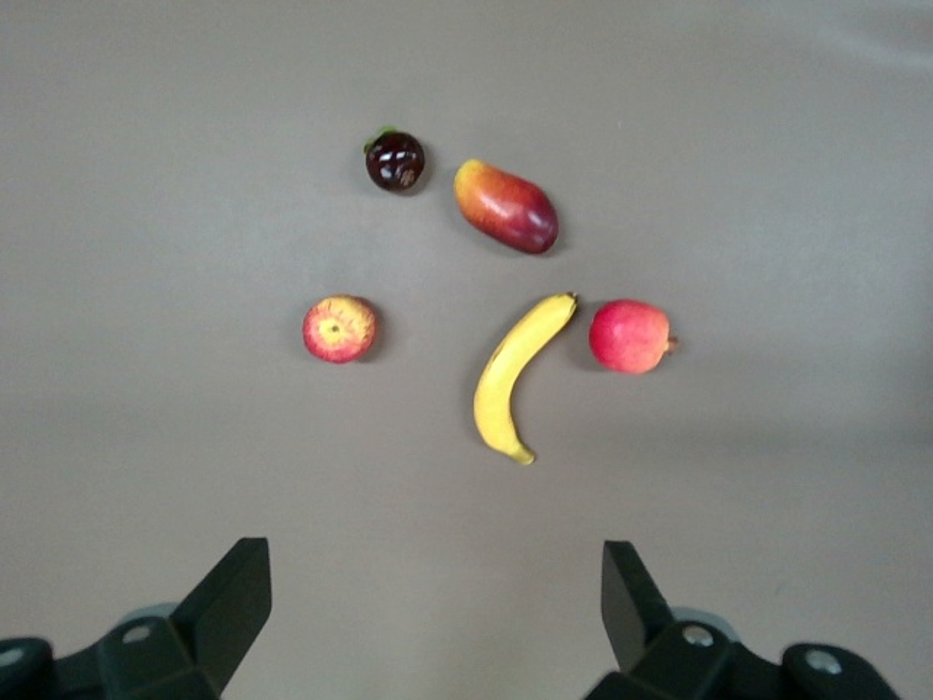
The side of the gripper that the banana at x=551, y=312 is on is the right.
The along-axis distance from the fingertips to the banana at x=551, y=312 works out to 42.4 cm.
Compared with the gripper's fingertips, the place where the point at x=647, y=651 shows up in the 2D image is lower.
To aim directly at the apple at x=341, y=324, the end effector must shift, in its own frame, up.
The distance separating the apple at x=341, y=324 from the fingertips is 43.6 cm.
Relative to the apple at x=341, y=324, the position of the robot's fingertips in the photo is lower.
